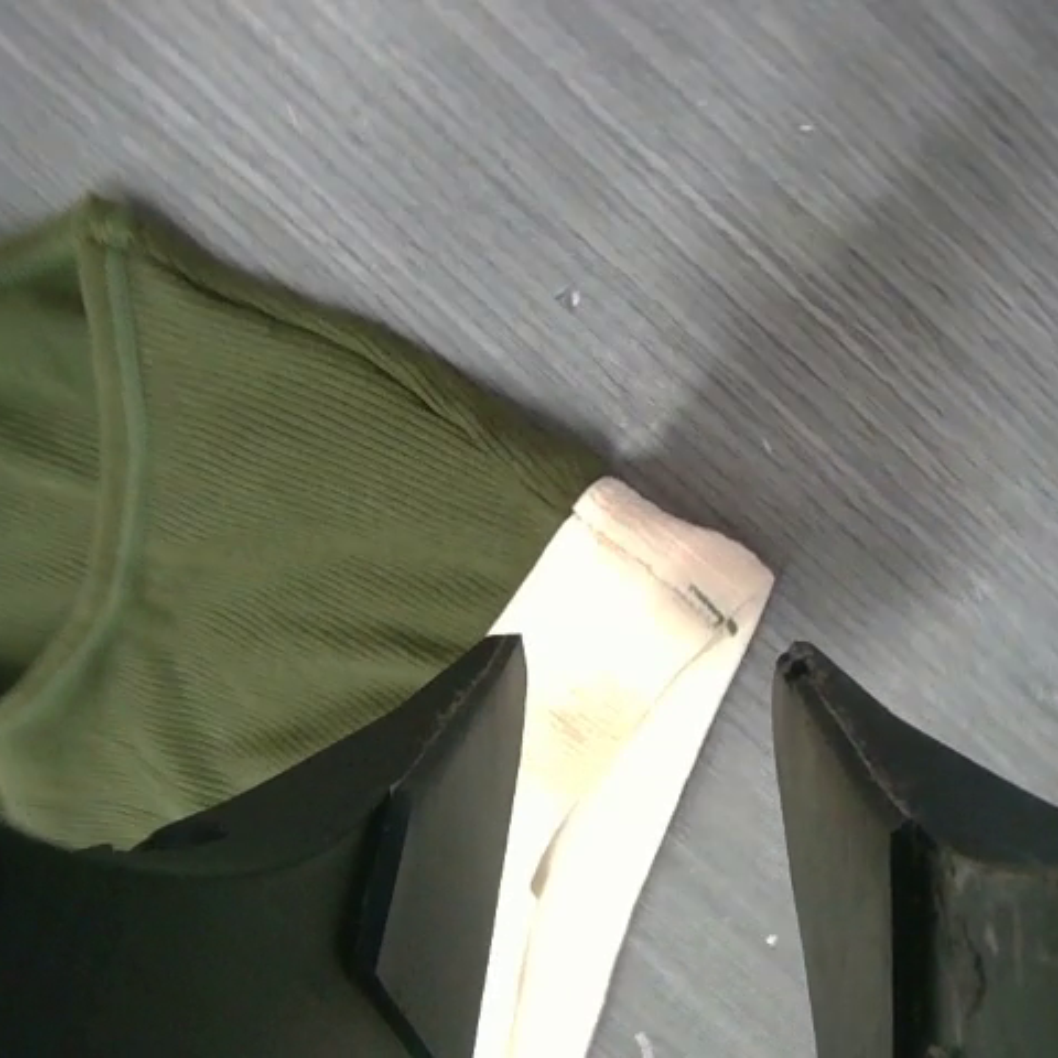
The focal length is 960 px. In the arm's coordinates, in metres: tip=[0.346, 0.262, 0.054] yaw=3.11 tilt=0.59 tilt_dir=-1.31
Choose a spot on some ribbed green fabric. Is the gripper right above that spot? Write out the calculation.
Ribbed green fabric: at (175, 508)
Going straight down, the gripper lands at: (678, 582)
Gap right in the image ≈ -0.112 m
Gap up in the image ≈ 0.006 m
Image right, in the arm's axes = (cos(yaw), sin(yaw)) = (cos(3.11), sin(3.11)) = (-1.000, 0.032)
Image up, in the arm's axes = (-sin(yaw), cos(yaw)) = (-0.032, -1.000)
Move = gap right × image right + gap up × image up = -0.112 × (-1.000, 0.032) + 0.006 × (-0.032, -1.000) = (0.112, -0.010) m
Goal = tip + move = (0.346, 0.262) + (0.112, -0.010) = (0.458, 0.252) m
Length of the move = √(0.112² + (-0.010)²) = 0.112 m
Lined up (within 0.02 m)? 0.112 ≥ 0.02, so no
